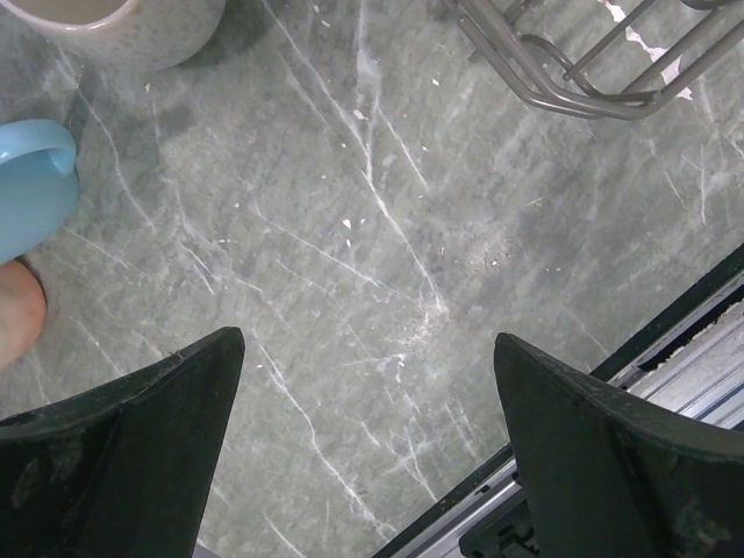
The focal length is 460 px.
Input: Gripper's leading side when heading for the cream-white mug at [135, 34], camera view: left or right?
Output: left
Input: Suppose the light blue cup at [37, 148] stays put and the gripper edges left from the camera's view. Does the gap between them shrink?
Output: yes
